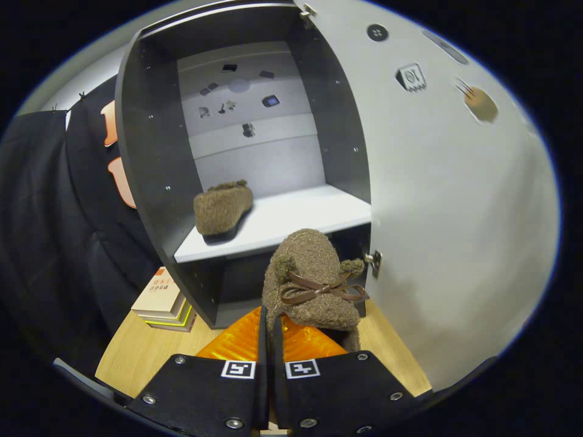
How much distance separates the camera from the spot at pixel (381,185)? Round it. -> 26 cm
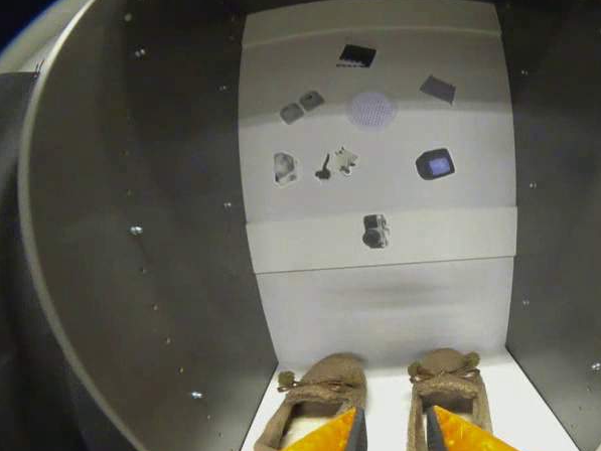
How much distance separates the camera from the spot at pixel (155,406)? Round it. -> 20 cm
